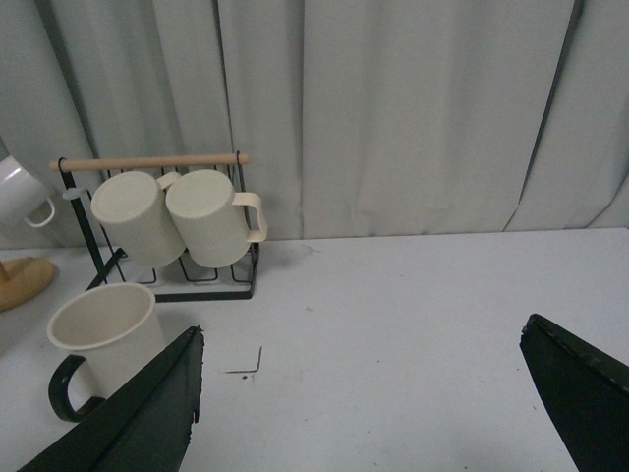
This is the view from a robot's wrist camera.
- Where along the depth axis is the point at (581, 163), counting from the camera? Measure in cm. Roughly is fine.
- Approx. 57 cm.
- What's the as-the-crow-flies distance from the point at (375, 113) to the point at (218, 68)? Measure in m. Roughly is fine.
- Approx. 0.21 m.
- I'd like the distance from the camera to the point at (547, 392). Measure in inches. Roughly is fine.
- Approx. 4 in.
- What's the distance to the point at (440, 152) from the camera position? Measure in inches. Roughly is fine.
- Approx. 22 in.
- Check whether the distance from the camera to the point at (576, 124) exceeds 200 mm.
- Yes.
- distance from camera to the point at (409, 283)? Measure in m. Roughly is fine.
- Approx. 0.55 m.
